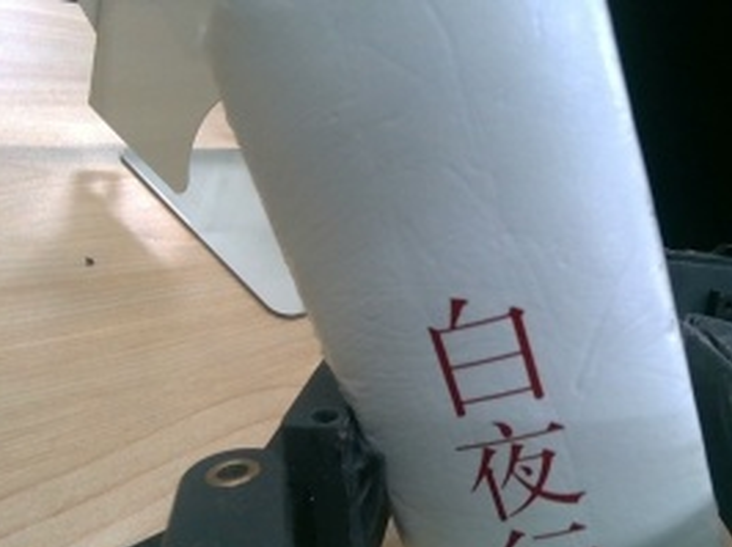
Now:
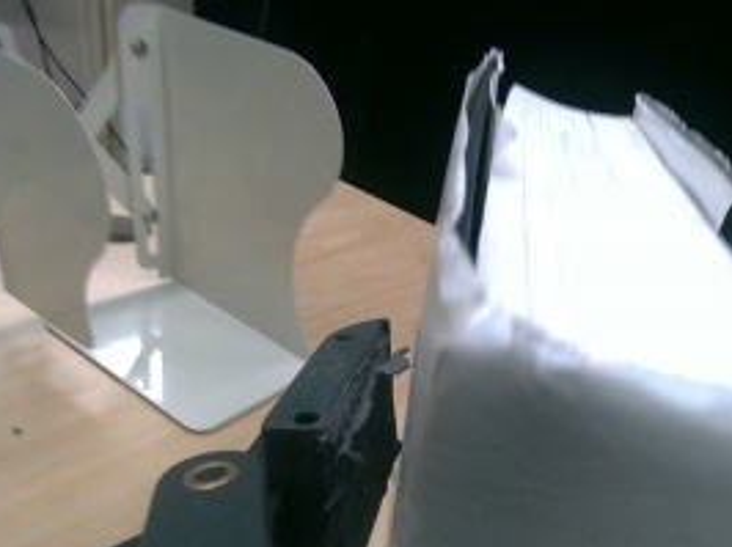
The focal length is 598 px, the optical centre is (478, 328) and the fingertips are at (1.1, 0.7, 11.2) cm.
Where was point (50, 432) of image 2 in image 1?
[124, 273]
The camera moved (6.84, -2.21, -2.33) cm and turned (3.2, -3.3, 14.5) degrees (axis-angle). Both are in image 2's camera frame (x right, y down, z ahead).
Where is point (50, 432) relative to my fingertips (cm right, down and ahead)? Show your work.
In image 1: (124, 273)
Lens distortion: small
Corrected for the turn = (124, 273) rotated by (-3.2, 3.3, -14.5) degrees = (170, 391)
Parallax in x = 170 - 50 = 120 px
Pixels from centre = 170 - 478 = -308 px
Depth = (focal length × move right - pixels from centre × move ahead) / parallax = (598 × 6.84 - (-308) × (-2.33)) / 120 = (4090.32 - 717.64) / 120 = 3372.68 / 120 = 28.1 cm
Right of the camera ≈ -20.4 cm
Down from the camera ≈ 5.0 cm
From the fingertips = (right, down, depth) - fingertips = (-20.4, 5.0, 28.1) - (1.1, 0.7, 11.2) = (-21.5, 4.3, 16.9) cm
Between the fingers? no
